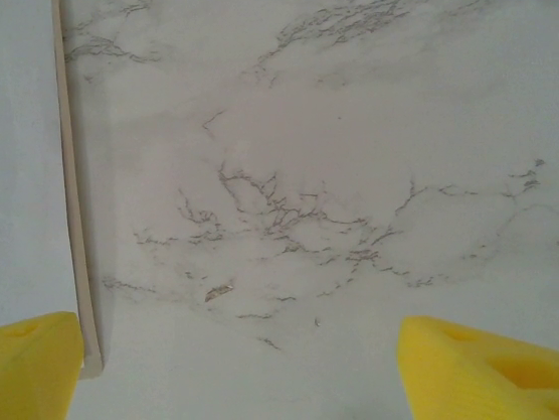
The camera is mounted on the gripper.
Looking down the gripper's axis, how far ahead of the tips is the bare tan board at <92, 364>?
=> Estimated 7.1 cm.
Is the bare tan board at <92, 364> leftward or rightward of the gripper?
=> Left, that's it.
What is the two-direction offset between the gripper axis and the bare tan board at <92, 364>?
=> It's 7.4 cm to the left and 9.4 cm down in the gripper's frame.
